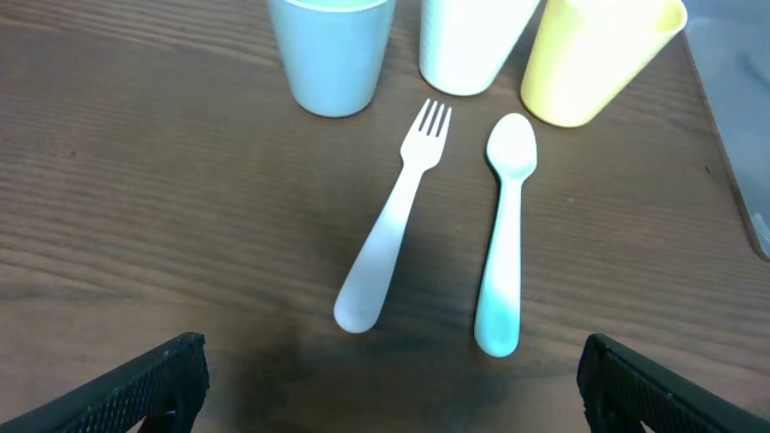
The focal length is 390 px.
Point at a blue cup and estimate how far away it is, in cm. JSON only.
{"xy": [332, 31], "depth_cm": 19.7}
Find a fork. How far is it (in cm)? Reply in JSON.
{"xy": [359, 302], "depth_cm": 19.4}
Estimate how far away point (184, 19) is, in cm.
30.1
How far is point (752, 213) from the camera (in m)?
0.26
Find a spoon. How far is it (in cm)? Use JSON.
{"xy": [511, 148], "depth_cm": 25.3}
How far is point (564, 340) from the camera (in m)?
0.20
